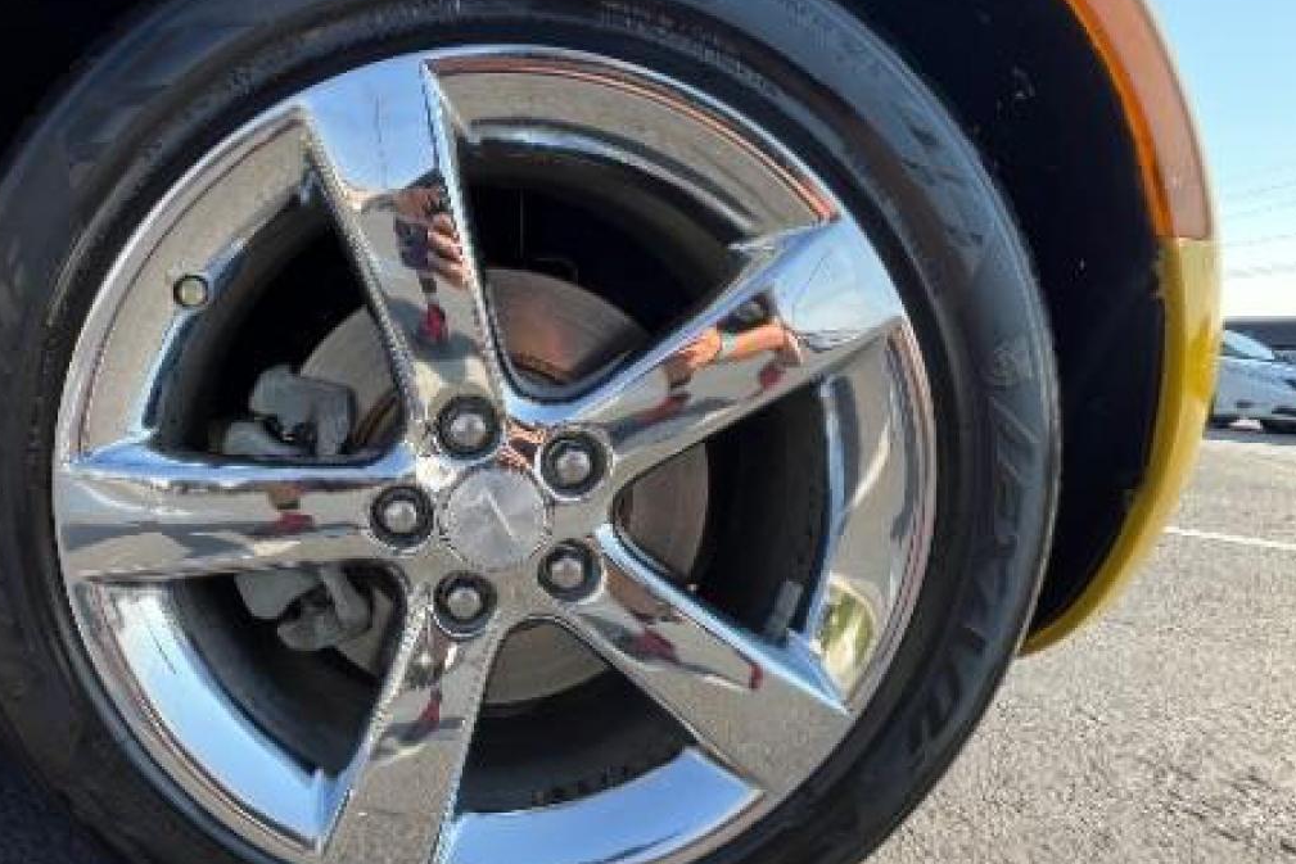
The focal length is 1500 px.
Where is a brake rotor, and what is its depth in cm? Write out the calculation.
Pixel: (541, 367)
Endpoints: (490, 271), (590, 678)
Size in the image = sqrt((590 - 490)^2 + (678 - 271)^2) = 419 px
True size: about 28.1 cm
Depth = focal length * true size / size in the image = 1500 * 28.1 / 419 = 100.6 cm
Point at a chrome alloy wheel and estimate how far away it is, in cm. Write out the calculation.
Pixel: (497, 484)
Endpoints: (76, 618), (911, 343)
Size in the image = sqrt((911 - 76)^2 + (618 - 343)^2) = 879 px
True size: about 52.1 cm
Depth = focal length * true size / size in the image = 1500 * 52.1 / 879 = 88.9 cm
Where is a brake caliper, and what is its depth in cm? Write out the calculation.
Pixel: (299, 435)
Endpoints: (284, 366), (310, 651)
Size in the image = sqrt((310 - 284)^2 + (651 - 366)^2) = 286 px
True size: about 18.6 cm
Depth = focal length * true size / size in the image = 1500 * 18.6 / 286 = 97.6 cm
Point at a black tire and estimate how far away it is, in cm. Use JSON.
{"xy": [442, 5], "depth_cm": 86.4}
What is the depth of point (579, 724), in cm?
100.2
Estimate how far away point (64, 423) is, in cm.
88.1
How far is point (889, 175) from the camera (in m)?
0.868
